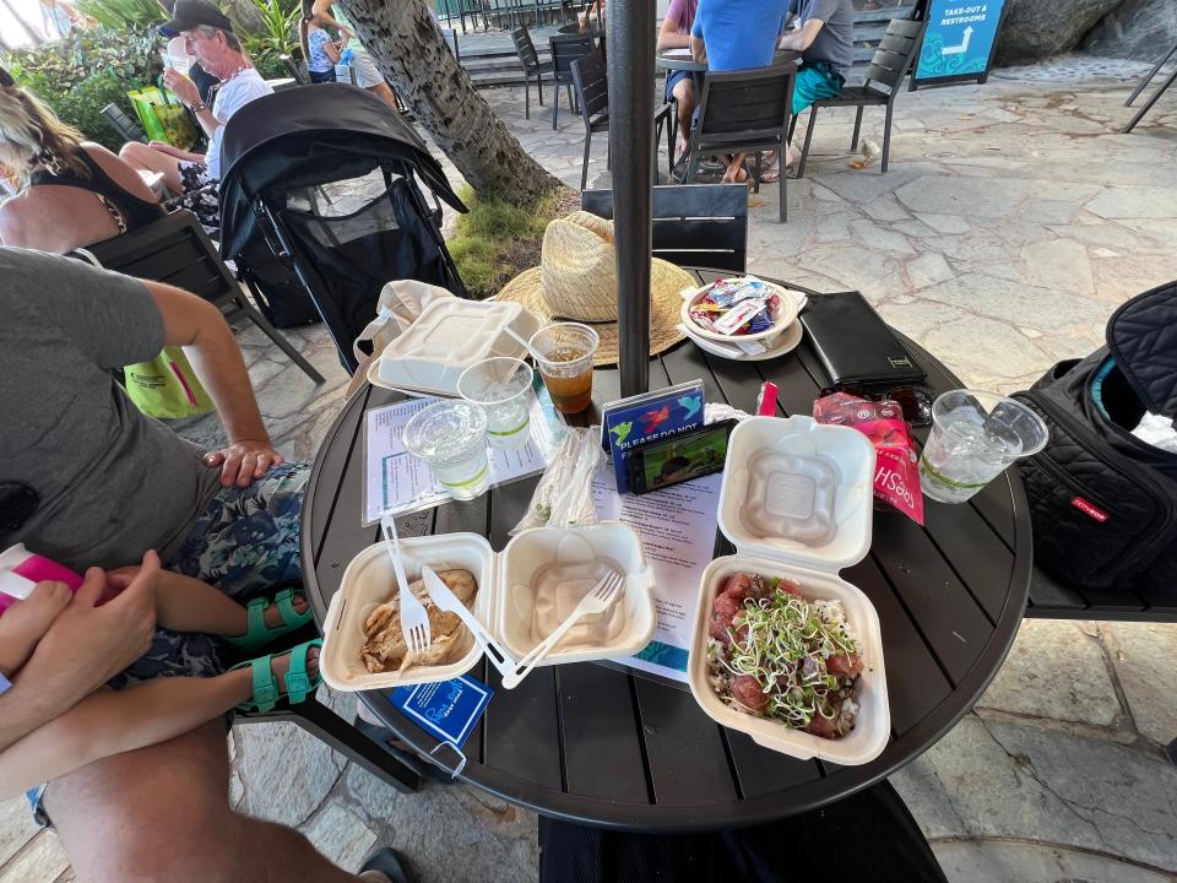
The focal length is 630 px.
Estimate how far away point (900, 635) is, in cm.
51.0
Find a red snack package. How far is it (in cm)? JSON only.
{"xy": [885, 448], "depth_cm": 56.8}
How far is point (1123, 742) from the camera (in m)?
0.799
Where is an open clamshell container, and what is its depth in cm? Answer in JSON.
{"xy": [808, 547], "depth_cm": 51.9}
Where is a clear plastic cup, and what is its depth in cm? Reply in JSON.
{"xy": [975, 442], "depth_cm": 59.7}
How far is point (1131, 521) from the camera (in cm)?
64.0
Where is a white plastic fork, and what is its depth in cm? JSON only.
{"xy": [408, 600], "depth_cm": 48.7}
